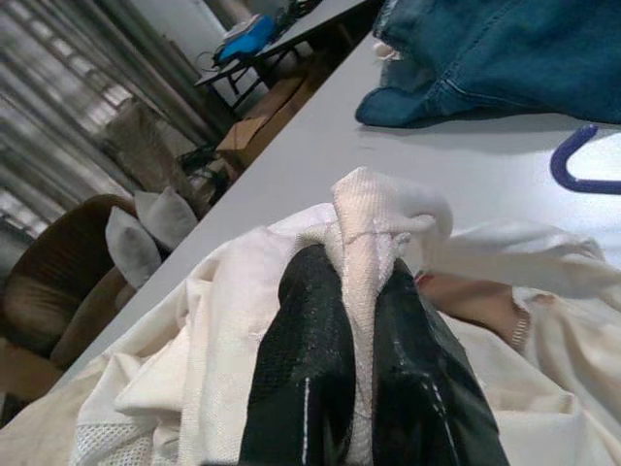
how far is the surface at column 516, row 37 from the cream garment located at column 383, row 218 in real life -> Around 33.3 cm, point to point.
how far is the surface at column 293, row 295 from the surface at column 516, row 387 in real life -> Around 16.3 cm, point to point.
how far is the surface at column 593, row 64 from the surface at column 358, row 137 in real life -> Around 28.1 cm, point to point.
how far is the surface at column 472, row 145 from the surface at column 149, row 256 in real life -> Around 114.8 cm, point to point.
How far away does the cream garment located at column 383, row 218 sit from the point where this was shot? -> Estimated at 7.8 cm.
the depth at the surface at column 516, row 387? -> I'd estimate 18.5 cm.
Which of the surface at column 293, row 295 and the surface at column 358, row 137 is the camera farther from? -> The surface at column 358, row 137, by depth.
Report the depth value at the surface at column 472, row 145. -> About 37.0 cm from the camera.
